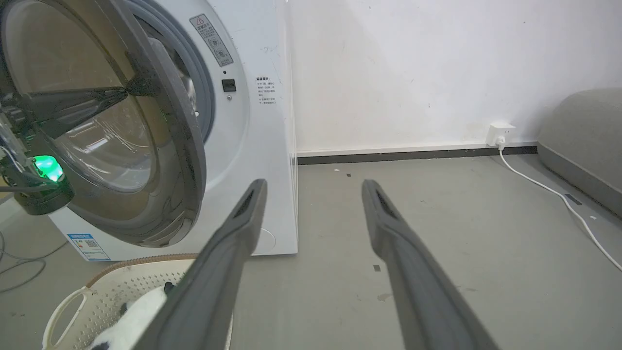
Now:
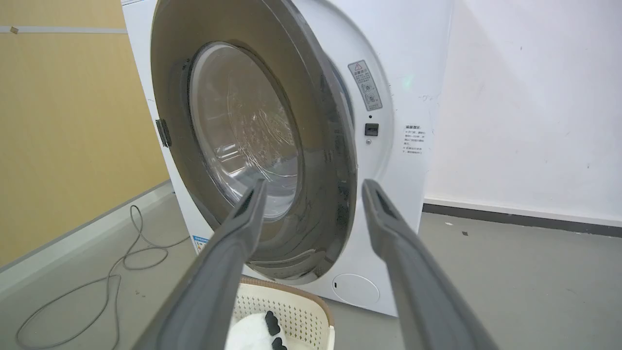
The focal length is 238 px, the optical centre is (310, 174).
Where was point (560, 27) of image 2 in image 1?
out of view
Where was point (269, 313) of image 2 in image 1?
[167, 284]
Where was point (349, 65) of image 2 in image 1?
[190, 19]
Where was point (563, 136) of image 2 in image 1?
[408, 84]
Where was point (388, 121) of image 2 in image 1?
[241, 75]
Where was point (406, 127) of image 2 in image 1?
[257, 79]
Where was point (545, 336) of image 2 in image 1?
hidden
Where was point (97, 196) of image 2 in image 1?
out of view
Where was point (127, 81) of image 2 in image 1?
out of view
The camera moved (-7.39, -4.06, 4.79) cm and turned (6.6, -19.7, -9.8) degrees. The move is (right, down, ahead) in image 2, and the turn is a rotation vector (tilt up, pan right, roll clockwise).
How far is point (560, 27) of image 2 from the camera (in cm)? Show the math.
Match in image 1: out of view, so can't triangulate
Depth by eye ≈ 59.4 cm
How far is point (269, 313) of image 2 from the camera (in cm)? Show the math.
Match in image 1: (167, 284)
Lens distortion: small
With the camera's turn undone = (167, 284) rotated by (-6.6, 19.7, 9.8) degrees = (241, 283)
Disparity in y = 283 − 313 = -30 px
Pixels from centre = 283 − 174 = 109 px
Depth = (focal length × move down − pixels from centre × move ahead) / disparity = (238 × (-4.06) − 109 × 4.79) / (-30) = (-966.28 − 522.11) / (-30) = -1488.39 / (-30) = 49.6 cm
